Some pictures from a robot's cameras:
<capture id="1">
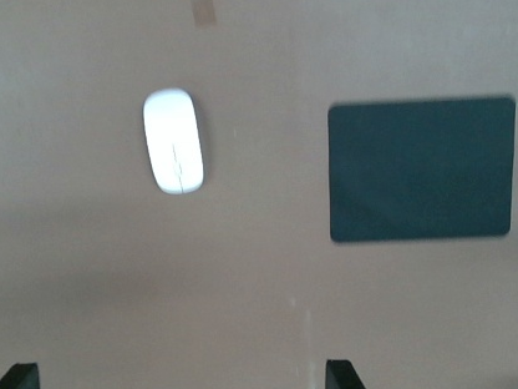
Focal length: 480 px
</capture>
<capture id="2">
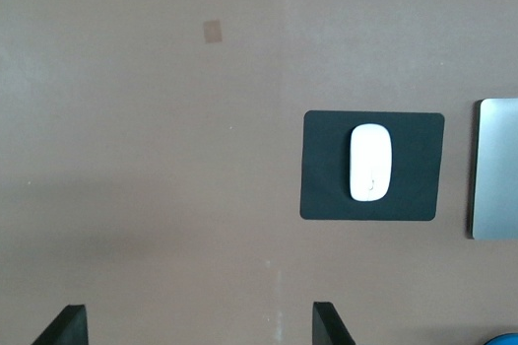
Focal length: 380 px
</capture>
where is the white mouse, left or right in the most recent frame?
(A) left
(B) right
(B) right
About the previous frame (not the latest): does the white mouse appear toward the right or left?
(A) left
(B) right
(A) left
